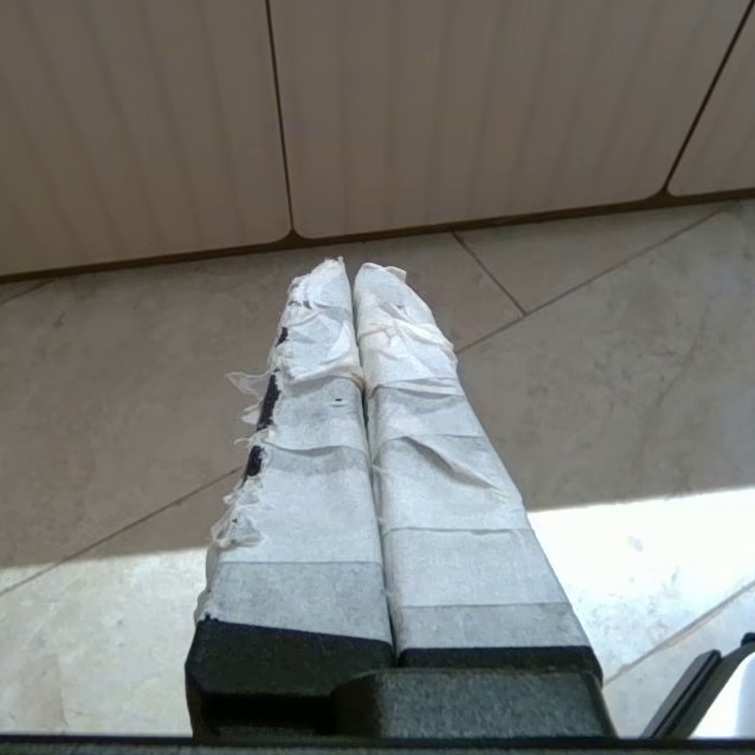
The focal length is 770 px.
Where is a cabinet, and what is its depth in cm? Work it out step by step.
Location: (476, 58)
Edge pixels: (277, 70), (715, 70)
Size in the image = 715 - 277 = 438 px
True size ≈ 42.0 cm
Depth = focal length * true size / size in the image = 770 * 42.0 / 438 = 73.8 cm
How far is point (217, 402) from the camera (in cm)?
84.1
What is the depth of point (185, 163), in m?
0.775
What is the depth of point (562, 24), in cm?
66.9
